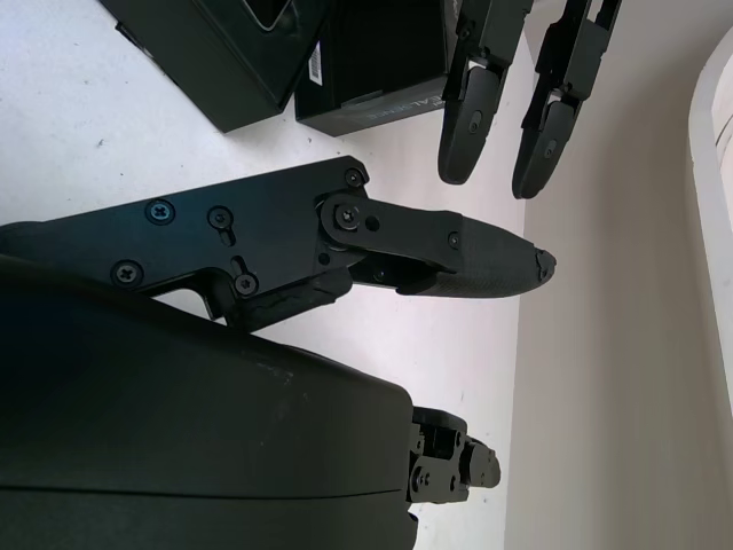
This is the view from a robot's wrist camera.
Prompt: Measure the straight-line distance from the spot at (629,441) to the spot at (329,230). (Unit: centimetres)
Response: It comes to 73.4 centimetres.

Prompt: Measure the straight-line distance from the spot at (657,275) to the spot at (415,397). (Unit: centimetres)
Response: It comes to 57.8 centimetres.

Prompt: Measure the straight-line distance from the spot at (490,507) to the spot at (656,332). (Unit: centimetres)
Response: It comes to 40.8 centimetres.

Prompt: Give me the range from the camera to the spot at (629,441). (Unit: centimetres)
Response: Roughly 65.7 centimetres.

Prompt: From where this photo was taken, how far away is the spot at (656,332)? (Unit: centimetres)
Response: It's roughly 69.7 centimetres from the lens.

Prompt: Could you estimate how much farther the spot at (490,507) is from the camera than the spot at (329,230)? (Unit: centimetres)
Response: 41.1 centimetres more distance.

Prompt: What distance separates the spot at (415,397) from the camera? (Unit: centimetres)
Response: Roughly 35.6 centimetres.

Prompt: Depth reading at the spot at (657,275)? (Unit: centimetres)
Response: Close to 73.0 centimetres.

